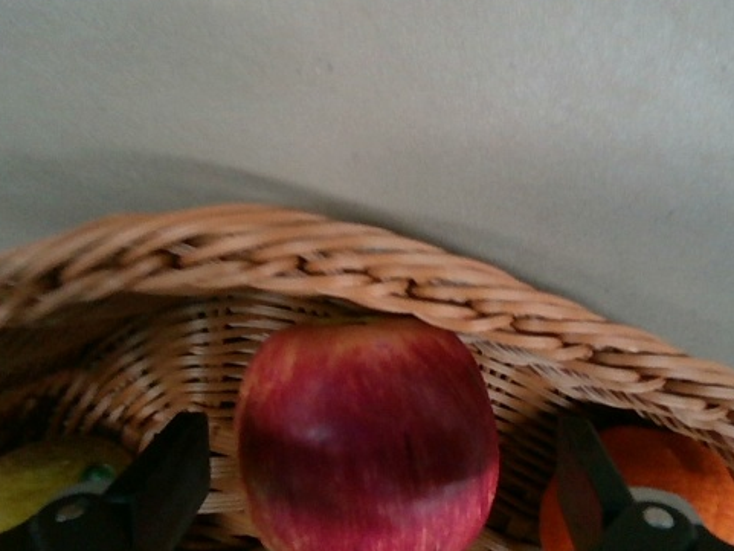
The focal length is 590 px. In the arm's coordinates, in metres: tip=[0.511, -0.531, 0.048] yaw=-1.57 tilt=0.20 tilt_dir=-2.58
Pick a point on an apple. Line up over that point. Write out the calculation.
Apple: pixel (367, 434)
Where the gripper would land: (384, 451)
Error right in the picture ≈ -0.005 m
Error up in the picture ≈ 0.023 m
Picture right, in the arm's axes = (cos(yaw), sin(yaw)) = (cos(-1.57), sin(-1.57)) = (0.001, -1.000)
Picture up, in the arm's axes = (-sin(yaw), cos(yaw)) = (1.000, 0.001)
Move = error right * picture right + error up * picture up = -0.005 * (0.001, -1.000) + 0.023 * (1.000, 0.001) = (0.023, 0.005) m
Target = tip + move = (0.511, -0.531) + (0.023, 0.005) = (0.534, -0.526) m
Length of the move = sqrt(0.023^2 + 0.005^2) = 0.024 m
Lined up to begin with (within 0.02 m)? 0.024 >= 0.02, so no
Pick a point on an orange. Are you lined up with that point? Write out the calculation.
Orange: pixel (652, 458)
Where the gripper would land: (384, 451)
Error right in the picture ≈ 0.084 m
Error up in the picture ≈ -0.017 m
Picture right, in the arm's axes = (cos(yaw), sin(yaw)) = (cos(-1.57), sin(-1.57)) = (0.001, -1.000)
Picture up, in the arm's axes = (-sin(yaw), cos(yaw)) = (1.000, 0.001)
Move = error right * picture right + error up * picture up = 0.084 * (0.001, -1.000) + (-0.017) * (1.000, 0.001) = (-0.017, -0.084) m
Target = tip + move = (0.511, -0.531) + (-0.017, -0.084) = (0.494, -0.615) m
Length of the move = sqrt((-0.017)^2 + (-0.084)^2) = 0.086 m
Lined up (within 0.02 m)? 0.086 >= 0.02, so no
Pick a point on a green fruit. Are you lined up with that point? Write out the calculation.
Green fruit: pixel (25, 480)
Where the gripper would land: (384, 451)
Error right in the picture ≈ -0.096 m
Error up in the picture ≈ 0.000 m
Picture right, in the arm's axes = (cos(yaw), sin(yaw)) = (cos(-1.57), sin(-1.57)) = (0.001, -1.000)
Picture up, in the arm's axes = (-sin(yaw), cos(yaw)) = (1.000, 0.001)
Move = error right * picture right + error up * picture up = -0.096 * (0.001, -1.000) + 0.000 * (1.000, 0.001) = (0.000, 0.096) m
Target = tip + move = (0.511, -0.531) + (0.000, 0.096) = (0.511, -0.435) m
Length of the move = sqrt(0.000^2 + 0.096^2) = 0.096 m
Lined up (within 0.02 m)? 0.096 >= 0.02, so no
